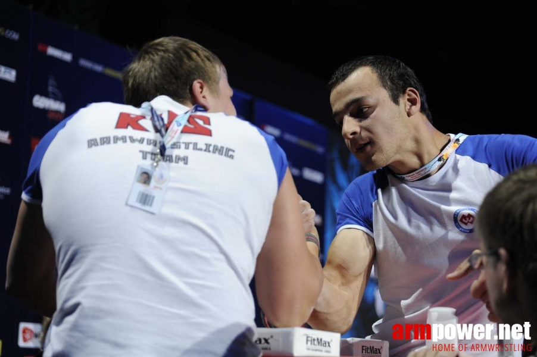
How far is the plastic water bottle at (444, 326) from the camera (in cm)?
132.6
